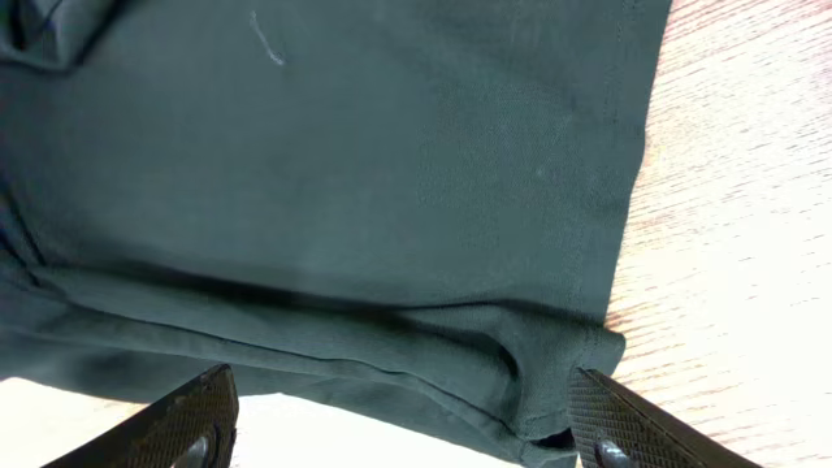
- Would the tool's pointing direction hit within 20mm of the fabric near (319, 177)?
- No.
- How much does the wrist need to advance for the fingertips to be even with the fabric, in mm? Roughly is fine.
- About 143mm along the axis.
